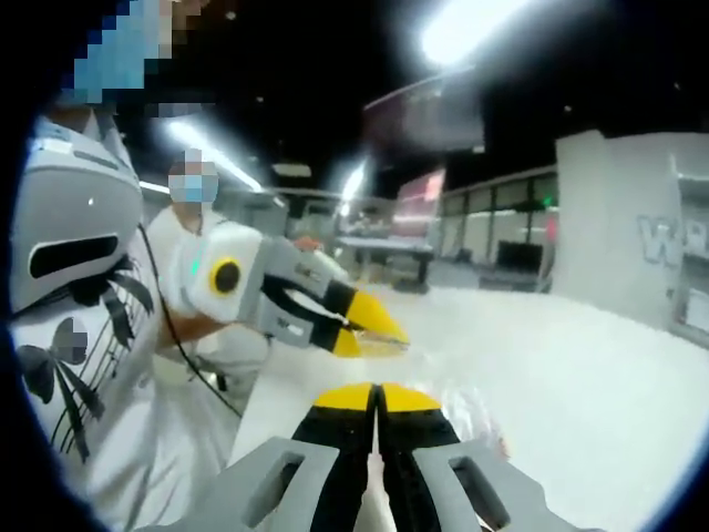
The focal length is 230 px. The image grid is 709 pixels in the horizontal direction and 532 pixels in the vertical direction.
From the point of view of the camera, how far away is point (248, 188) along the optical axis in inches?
170.00

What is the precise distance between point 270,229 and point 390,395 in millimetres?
4999

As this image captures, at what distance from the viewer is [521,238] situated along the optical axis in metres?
3.33

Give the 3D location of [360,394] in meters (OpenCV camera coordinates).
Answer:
(-0.004, 0.051, 0.092)

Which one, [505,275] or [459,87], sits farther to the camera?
[505,275]

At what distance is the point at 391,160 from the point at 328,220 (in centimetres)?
411.6

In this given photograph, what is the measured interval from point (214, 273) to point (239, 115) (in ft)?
11.96

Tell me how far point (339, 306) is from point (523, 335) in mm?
384

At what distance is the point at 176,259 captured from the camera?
0.13m

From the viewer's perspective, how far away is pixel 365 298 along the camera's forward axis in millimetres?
156

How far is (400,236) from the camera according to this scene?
33.85 inches

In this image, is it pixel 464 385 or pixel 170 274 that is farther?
pixel 464 385

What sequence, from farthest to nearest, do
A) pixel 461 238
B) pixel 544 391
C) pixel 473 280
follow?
pixel 461 238, pixel 473 280, pixel 544 391

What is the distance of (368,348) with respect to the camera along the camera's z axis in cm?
15.5

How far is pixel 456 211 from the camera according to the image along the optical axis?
4568 mm

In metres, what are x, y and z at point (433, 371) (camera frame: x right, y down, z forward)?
(0.071, 0.106, 0.239)

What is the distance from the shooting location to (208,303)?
131 millimetres

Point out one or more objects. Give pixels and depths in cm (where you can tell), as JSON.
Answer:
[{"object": "wide white tabletop", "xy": [576, 366]}, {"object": "desk", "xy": [382, 245], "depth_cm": 64.8}, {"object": "pale grey partition", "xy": [620, 211]}, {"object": "dark ceiling", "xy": [299, 67]}]
